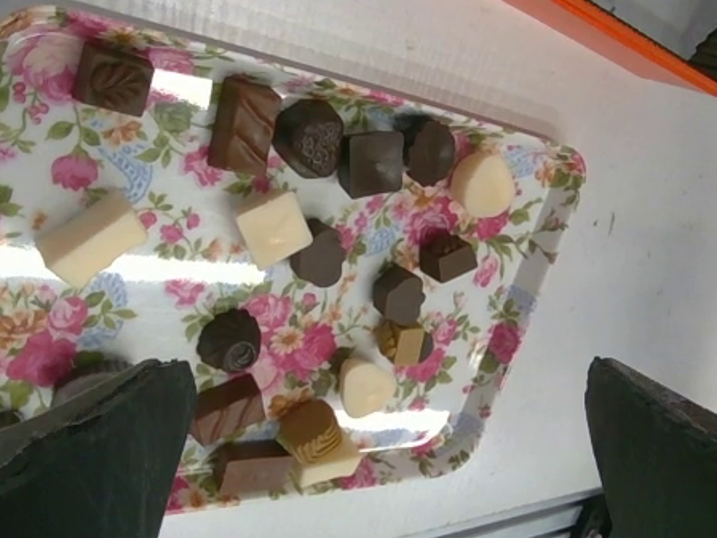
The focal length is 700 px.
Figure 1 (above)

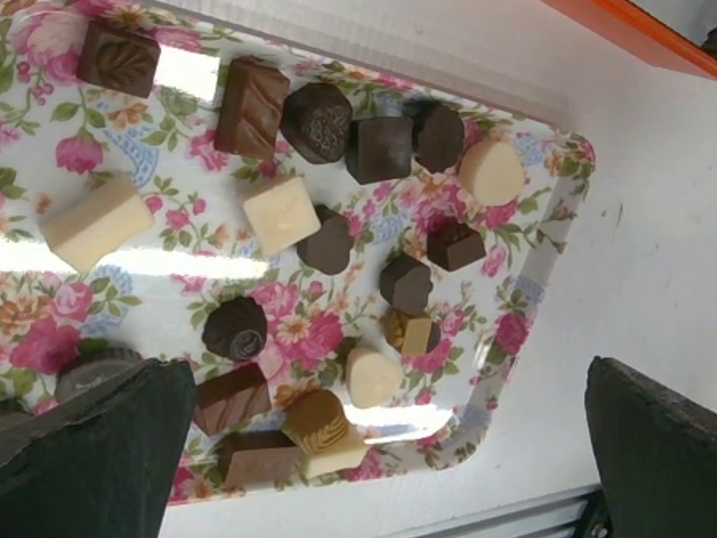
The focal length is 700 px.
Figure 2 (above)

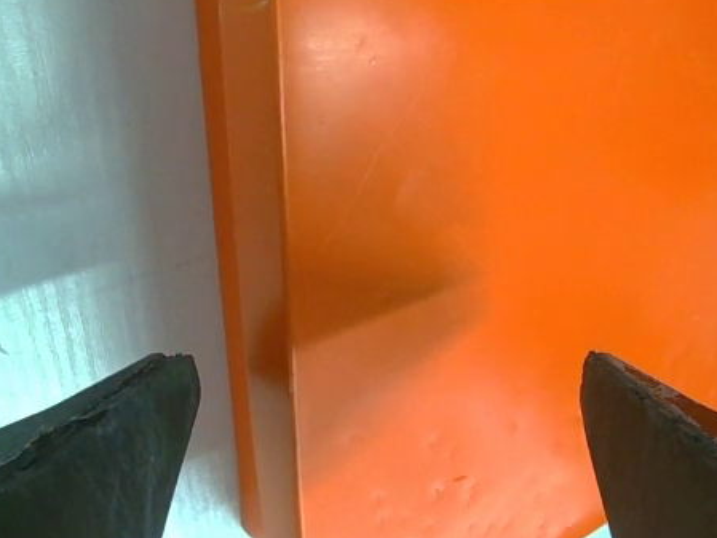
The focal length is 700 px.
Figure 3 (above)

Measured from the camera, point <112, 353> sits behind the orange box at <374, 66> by 6 centimeters.
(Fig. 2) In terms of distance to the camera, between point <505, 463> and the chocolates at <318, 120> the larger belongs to point <505, 463>.
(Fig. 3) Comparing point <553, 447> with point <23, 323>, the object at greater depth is point <553, 447>.
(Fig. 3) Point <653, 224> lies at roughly 20 centimeters from the camera.
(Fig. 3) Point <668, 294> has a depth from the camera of 22 centimeters.
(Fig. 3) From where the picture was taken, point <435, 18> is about 13 centimeters away.
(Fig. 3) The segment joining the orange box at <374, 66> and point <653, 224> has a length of 12 centimeters.
